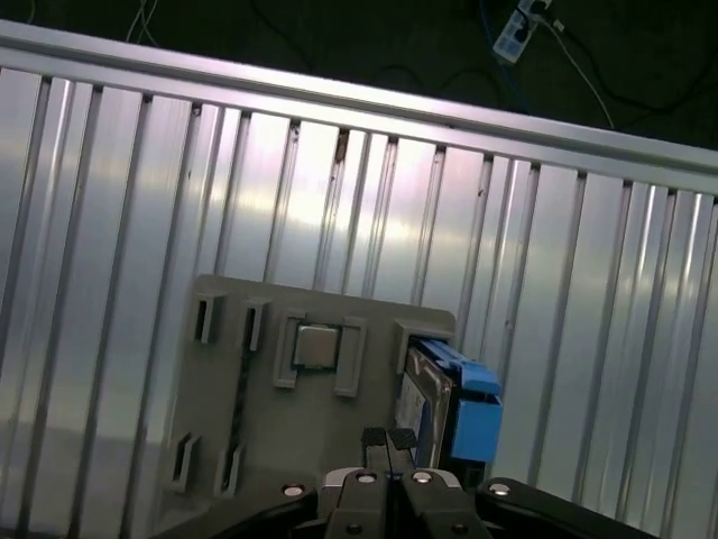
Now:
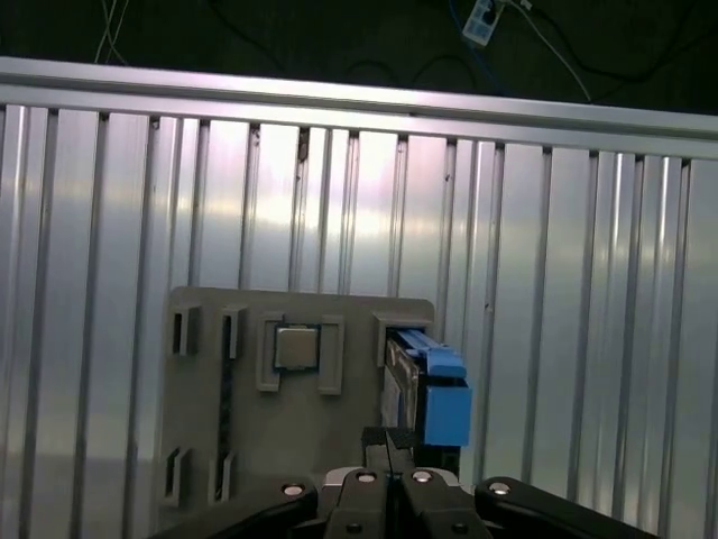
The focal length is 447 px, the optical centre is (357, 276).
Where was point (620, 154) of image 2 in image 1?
[654, 186]
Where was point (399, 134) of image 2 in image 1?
[438, 144]
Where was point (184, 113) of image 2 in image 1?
[227, 103]
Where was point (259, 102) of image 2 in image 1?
[302, 99]
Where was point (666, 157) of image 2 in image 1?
[699, 194]
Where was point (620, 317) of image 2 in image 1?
[638, 347]
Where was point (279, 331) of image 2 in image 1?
[301, 329]
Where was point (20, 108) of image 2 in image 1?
[66, 82]
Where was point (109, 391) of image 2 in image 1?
[125, 371]
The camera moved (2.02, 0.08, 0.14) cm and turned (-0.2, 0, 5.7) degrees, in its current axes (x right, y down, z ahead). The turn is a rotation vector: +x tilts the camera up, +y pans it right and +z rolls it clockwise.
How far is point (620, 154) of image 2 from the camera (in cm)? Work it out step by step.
In image 1: (654, 186)
Lens distortion: small
Without the rotation = (654, 186) rotated by (0.2, 0, -5.7) degrees = (644, 155)
Shift in x = 644 - 620 = 24 px
Pixels from centre = 644 - 357 = 287 px
Depth = (focal length × move right - pixels from centre × move ahead) / shift = (447 × 2.02 - 287 × 0.14) / 24 = (902.94 - 40.18) / 24 = 862.76 / 24 = 35.9 cm
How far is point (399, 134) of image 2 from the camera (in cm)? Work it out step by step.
In image 1: (438, 144)
Lens distortion: small
Without the rotation = (438, 144) rotated by (0.2, 0, -5.7) degrees = (424, 135)
Shift in x = 424 - 399 = 25 px
Pixels from centre = 424 - 357 = 67 px
Depth = (focal length × move right - pixels from centre × move ahead) / shift = (447 × 2.02 - 67 × 0.14) / 25 = (902.94 - 9.38) / 25 = 893.56 / 25 = 35.7 cm
